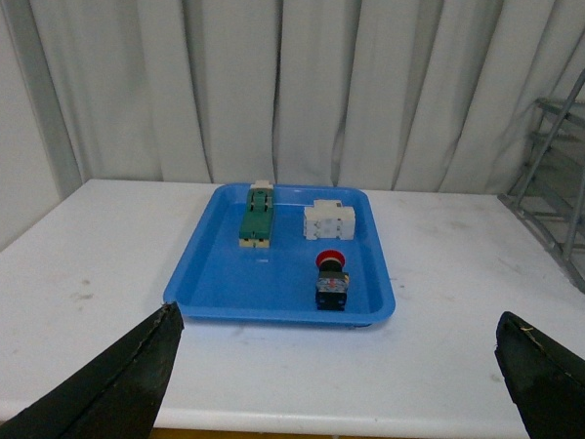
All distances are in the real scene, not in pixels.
Work out how far point (52, 99) is from point (340, 90). Roughly is fine. -> 19 inches
depth from camera for point (319, 203)
Roughly is fine. -> 25 inches
How far does point (169, 26) lie from the point of view of this shot? Roughly is fine. -> 23 inches
